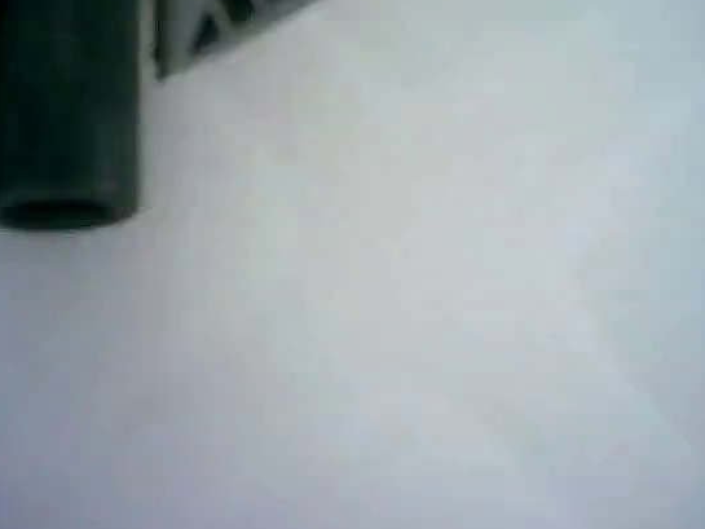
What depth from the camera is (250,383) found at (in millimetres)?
192

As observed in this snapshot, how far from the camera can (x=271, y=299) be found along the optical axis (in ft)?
0.614

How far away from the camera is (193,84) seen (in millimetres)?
174

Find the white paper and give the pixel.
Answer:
(441, 326)

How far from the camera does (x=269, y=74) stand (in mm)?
174

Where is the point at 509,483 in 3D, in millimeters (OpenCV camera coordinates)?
(51, 72, 200)

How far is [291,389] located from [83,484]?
7.7cm

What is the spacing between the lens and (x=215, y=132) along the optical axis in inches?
6.97

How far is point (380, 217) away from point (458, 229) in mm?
24

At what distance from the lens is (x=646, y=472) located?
0.657ft

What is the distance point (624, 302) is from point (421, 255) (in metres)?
0.066

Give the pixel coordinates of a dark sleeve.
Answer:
(54, 79)

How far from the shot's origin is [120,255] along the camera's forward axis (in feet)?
0.601

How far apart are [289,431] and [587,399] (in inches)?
3.83

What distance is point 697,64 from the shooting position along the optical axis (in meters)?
0.175

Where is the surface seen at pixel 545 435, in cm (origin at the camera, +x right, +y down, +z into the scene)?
(6.3, 5.5, 19.7)
